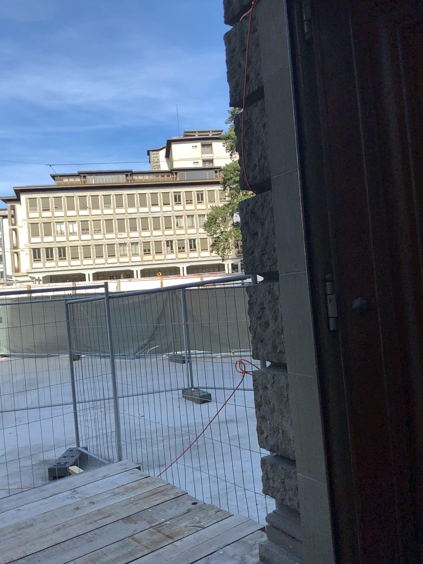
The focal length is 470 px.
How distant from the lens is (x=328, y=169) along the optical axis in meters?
1.93

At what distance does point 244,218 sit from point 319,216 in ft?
2.78

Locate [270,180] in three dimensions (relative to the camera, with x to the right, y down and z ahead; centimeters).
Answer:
(32, -50, 245)

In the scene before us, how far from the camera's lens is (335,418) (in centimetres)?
192

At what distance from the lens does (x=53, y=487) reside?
13.5 ft

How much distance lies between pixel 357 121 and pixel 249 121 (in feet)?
3.11

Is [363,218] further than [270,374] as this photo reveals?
No

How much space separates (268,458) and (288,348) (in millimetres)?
723

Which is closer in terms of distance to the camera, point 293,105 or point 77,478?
point 293,105

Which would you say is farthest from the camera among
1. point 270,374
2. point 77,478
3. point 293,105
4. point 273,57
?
point 77,478

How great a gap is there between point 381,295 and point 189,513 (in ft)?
8.17

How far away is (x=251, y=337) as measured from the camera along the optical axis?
8.82ft

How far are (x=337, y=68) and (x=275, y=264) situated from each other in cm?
98

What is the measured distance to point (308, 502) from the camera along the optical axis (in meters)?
2.36

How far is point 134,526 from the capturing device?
129 inches

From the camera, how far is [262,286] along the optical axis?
255 cm

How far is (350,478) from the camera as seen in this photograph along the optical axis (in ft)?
6.15

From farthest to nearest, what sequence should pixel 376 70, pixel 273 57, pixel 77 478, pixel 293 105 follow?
pixel 77 478, pixel 273 57, pixel 293 105, pixel 376 70

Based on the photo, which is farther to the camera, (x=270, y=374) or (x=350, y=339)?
(x=270, y=374)

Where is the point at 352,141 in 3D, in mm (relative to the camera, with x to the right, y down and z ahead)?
(561, -533, 1854)

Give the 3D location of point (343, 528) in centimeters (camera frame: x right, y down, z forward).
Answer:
(54, 103, 191)

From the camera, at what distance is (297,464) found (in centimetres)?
247

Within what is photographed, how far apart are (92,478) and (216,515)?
1.38 meters
